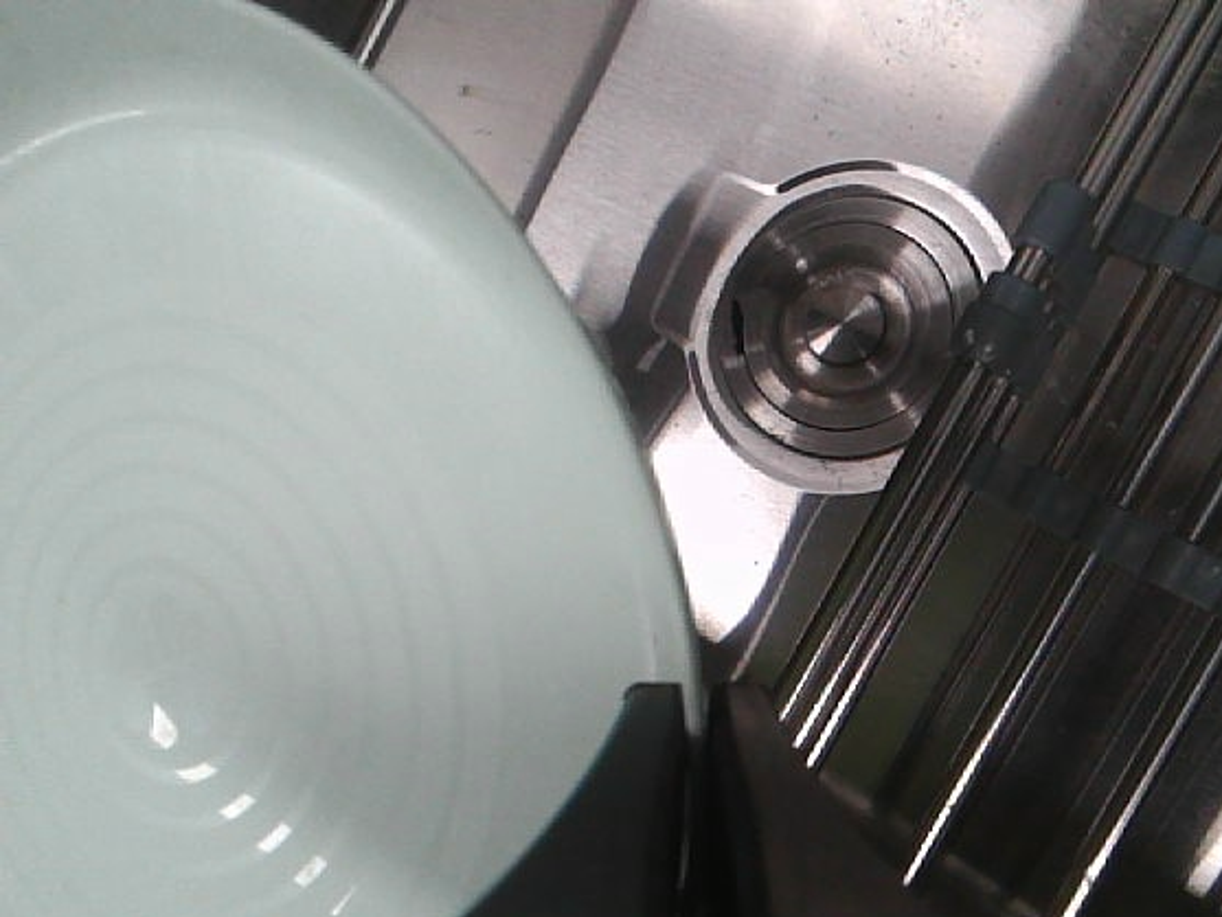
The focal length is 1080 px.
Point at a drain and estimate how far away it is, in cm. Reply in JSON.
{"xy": [845, 268], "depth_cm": 47.3}
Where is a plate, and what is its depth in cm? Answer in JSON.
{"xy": [338, 575], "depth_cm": 15.3}
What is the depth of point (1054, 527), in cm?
33.1
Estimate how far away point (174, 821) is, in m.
0.164
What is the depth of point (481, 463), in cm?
14.4
